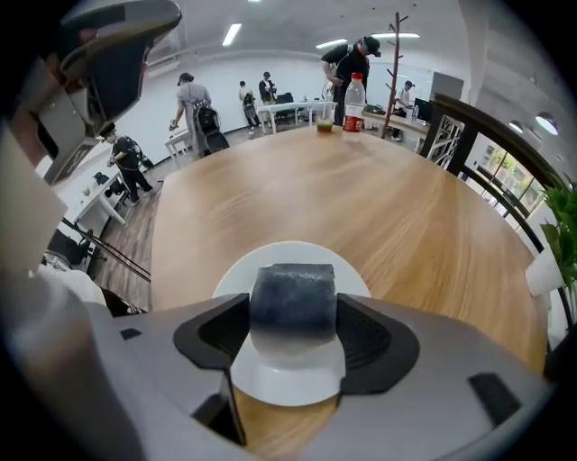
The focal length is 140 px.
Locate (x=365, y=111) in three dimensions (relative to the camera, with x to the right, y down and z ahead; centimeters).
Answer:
(87.8, -141.3, 120.6)

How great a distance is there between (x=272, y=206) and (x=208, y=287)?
0.485 ft

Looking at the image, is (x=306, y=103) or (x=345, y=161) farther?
(x=306, y=103)

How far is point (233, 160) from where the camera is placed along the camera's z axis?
367mm

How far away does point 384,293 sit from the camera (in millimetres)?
121

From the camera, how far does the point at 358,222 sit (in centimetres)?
18.4

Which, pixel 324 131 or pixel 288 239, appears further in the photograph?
pixel 324 131

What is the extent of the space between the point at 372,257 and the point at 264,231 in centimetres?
14.3

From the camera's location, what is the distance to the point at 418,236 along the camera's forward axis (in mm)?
160

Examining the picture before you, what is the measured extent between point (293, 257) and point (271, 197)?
5.13 inches

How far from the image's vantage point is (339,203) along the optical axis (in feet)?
0.698

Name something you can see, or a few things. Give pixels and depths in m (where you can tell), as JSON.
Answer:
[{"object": "small dark grey block", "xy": [293, 293]}, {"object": "white plate", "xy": [241, 269], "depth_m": 0.137}, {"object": "red-capped bottle", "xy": [354, 91]}]

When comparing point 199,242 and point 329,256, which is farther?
point 199,242

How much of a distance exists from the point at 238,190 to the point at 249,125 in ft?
20.444

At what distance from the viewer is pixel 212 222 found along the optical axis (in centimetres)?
20.6

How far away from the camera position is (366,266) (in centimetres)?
14.2

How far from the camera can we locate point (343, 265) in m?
0.133

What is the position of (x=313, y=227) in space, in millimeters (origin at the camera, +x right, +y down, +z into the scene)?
(29, -3, 184)
